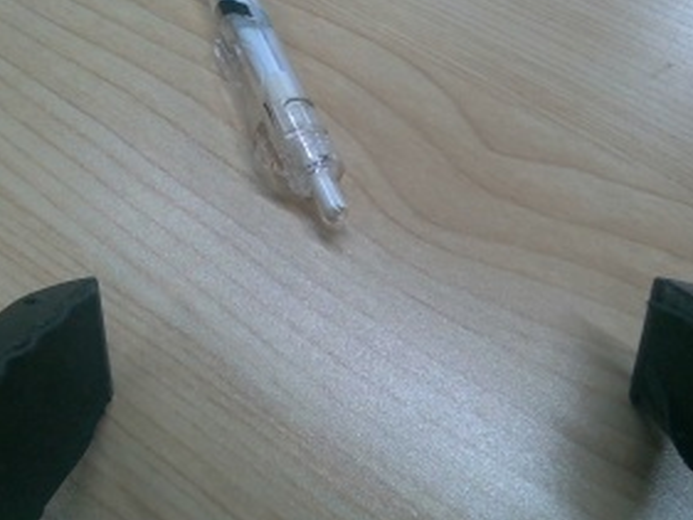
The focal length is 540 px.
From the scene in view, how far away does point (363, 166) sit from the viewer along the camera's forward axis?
4.71 inches

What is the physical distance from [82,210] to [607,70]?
0.128 meters

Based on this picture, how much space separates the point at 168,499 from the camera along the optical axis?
89mm

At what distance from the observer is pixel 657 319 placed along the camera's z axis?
0.080 meters

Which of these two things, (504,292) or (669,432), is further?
(504,292)

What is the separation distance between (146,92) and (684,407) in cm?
12.4

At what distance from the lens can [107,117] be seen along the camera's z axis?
0.405ft

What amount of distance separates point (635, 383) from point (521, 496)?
0.096 ft

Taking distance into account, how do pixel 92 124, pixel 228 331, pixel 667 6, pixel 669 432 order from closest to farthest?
pixel 669 432
pixel 228 331
pixel 92 124
pixel 667 6

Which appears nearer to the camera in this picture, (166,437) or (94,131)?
(166,437)

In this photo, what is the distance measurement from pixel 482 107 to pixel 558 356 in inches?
2.39

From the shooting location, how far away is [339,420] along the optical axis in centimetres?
9.6

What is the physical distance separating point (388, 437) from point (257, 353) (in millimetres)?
28

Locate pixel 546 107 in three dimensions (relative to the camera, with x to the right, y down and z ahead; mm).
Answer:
(47, -36, 129)

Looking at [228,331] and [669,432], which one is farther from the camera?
[228,331]

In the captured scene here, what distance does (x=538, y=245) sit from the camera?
11.3cm

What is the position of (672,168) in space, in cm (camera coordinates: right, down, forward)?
(7.3, -2.0, 12.3)

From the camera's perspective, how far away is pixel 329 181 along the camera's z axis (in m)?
0.108

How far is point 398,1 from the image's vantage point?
144 millimetres

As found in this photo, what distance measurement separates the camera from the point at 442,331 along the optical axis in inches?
4.08

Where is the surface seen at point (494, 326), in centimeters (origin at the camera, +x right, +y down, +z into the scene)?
(2.8, 1.3, 10.4)

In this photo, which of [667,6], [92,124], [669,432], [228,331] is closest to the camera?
[669,432]

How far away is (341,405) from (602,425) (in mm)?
47
